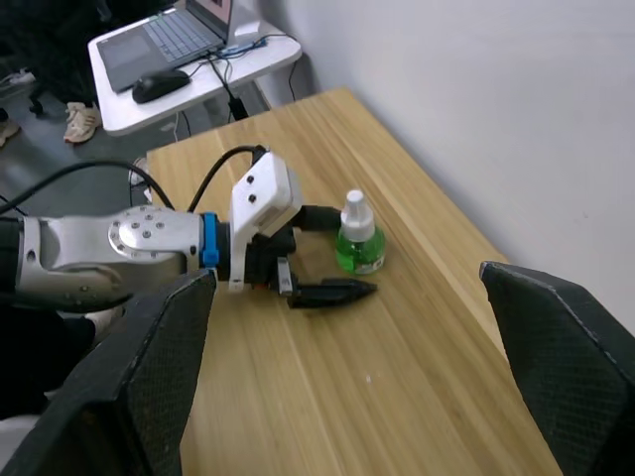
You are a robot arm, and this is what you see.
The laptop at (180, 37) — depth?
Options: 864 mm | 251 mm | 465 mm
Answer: 864 mm
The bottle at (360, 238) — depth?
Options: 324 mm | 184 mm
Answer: 324 mm
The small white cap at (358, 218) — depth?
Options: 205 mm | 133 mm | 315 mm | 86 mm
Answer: 315 mm
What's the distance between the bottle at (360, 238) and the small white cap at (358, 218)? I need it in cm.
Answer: 1.9 cm
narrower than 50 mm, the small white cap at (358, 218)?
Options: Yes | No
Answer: Yes
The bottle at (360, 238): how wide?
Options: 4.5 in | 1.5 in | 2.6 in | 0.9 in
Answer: 1.5 in
